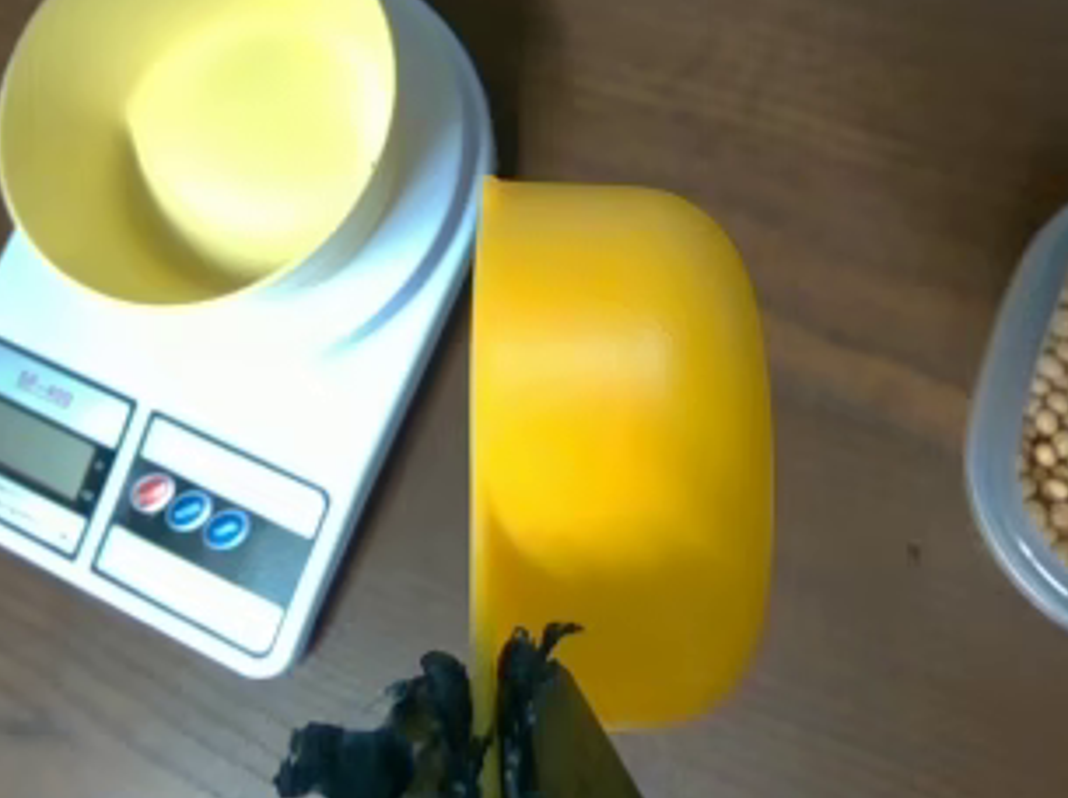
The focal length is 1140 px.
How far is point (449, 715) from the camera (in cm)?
8.8
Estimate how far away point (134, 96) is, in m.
0.36
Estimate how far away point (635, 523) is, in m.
0.11
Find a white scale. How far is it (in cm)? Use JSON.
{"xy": [155, 446], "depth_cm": 36.1}
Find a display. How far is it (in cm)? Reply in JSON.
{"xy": [22, 442], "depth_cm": 37.5}
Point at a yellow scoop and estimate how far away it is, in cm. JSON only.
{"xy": [621, 407], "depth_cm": 11.3}
